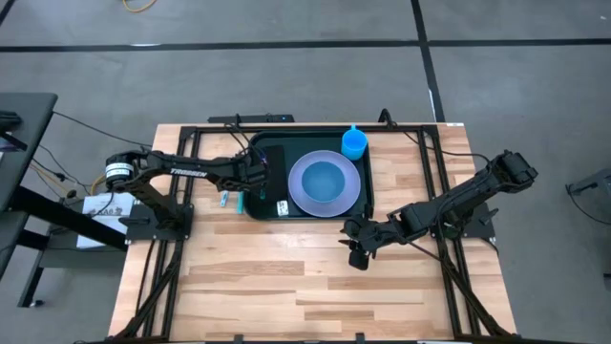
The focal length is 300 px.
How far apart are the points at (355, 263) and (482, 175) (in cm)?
36.9
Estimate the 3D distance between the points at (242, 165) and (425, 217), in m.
0.503
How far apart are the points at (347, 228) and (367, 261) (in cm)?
11.1
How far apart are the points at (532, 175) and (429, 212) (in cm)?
22.8
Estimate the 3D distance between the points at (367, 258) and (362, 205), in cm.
14.4
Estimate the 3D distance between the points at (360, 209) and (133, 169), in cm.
59.0
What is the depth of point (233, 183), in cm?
82.6
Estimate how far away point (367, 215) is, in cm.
86.9
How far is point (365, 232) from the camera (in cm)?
72.8
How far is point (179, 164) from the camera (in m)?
0.726
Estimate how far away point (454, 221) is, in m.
0.891
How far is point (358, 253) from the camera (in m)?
0.806
